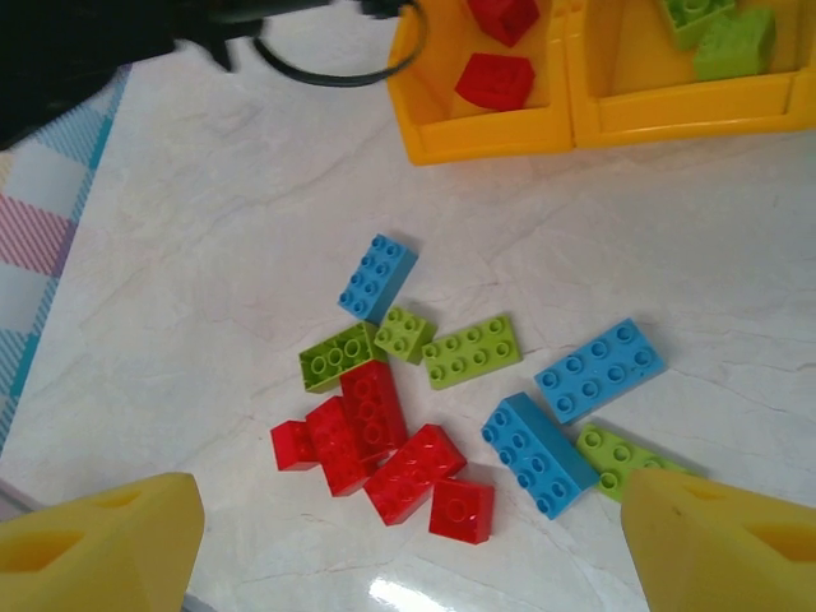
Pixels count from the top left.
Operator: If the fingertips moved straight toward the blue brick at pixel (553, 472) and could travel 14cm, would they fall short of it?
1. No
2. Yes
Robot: 2
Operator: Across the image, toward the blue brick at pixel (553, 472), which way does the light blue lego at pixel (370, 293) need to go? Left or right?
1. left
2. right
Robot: 2
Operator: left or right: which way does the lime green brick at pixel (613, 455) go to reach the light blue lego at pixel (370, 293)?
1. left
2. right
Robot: 1
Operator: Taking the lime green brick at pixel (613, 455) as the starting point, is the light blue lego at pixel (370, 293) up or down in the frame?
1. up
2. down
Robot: 1
